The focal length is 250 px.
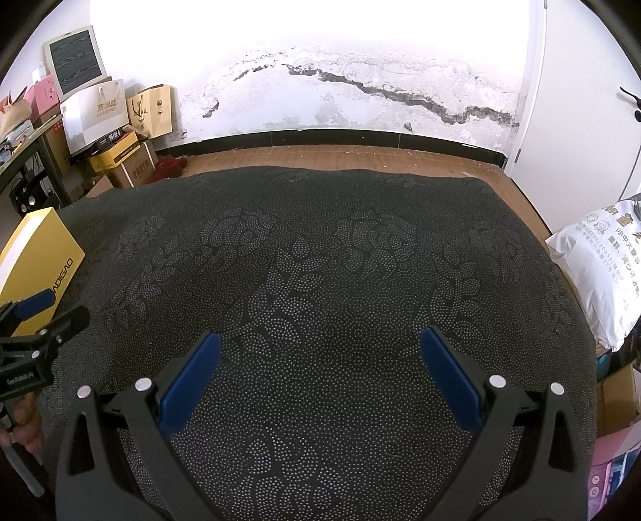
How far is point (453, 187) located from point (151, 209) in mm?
480

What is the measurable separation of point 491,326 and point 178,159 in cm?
171.5

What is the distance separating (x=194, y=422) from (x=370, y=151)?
4.914 ft

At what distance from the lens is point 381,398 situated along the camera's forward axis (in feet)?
0.513

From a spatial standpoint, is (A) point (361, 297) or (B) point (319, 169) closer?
(A) point (361, 297)

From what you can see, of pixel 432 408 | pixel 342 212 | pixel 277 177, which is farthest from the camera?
pixel 277 177

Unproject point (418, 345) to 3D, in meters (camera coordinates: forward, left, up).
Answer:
(0.181, -0.078, -0.068)

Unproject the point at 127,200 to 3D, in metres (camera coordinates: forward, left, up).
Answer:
(0.345, 0.372, 0.116)

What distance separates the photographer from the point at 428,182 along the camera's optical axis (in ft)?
1.100

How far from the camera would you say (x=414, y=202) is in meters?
0.300

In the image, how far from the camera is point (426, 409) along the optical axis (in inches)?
5.79

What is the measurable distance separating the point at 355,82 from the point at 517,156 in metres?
1.151

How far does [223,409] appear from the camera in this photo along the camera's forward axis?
0.150 metres

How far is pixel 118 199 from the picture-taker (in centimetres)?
35.3

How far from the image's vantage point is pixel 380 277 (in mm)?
226

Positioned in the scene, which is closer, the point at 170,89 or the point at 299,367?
the point at 299,367

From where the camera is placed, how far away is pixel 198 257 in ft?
0.813

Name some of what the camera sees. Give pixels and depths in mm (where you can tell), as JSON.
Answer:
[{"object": "wooden floor", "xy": [341, 156], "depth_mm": 1298}, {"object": "white printed sack", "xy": [604, 276]}]
